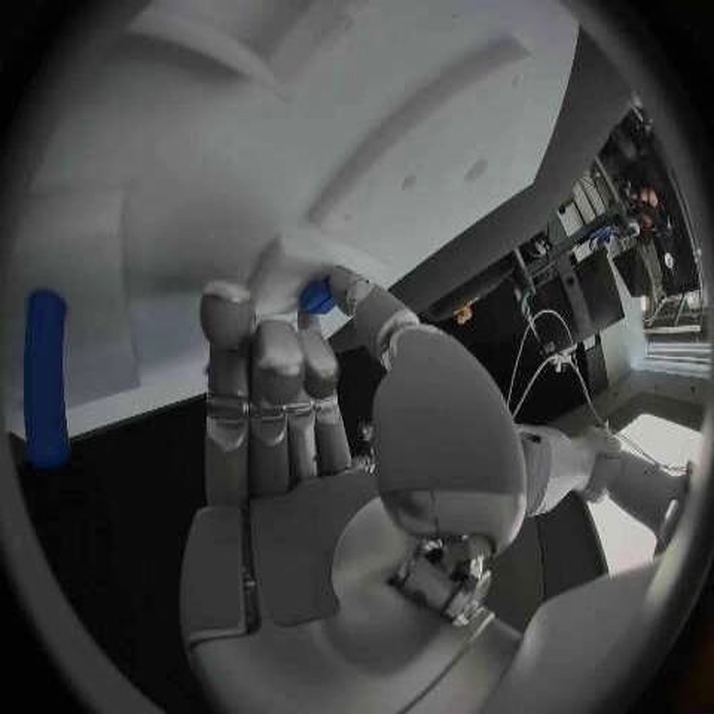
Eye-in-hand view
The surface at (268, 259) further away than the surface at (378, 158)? Yes
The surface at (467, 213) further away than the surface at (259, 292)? Yes
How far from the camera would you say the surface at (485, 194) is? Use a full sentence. The photo places the surface at (485, 194) at a depth of 11.8 cm.
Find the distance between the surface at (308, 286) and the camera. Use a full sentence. The depth of the surface at (308, 286) is 13.4 cm.
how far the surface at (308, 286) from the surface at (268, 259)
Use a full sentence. Going straight from the surface at (308, 286) to the surface at (268, 259) covers 4.3 cm.
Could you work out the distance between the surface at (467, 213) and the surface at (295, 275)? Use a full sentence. The surface at (467, 213) and the surface at (295, 275) sit about 14.8 cm from each other.
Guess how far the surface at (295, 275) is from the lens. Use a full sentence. The z-distance from the camera to the surface at (295, 275) is 11.5 cm.
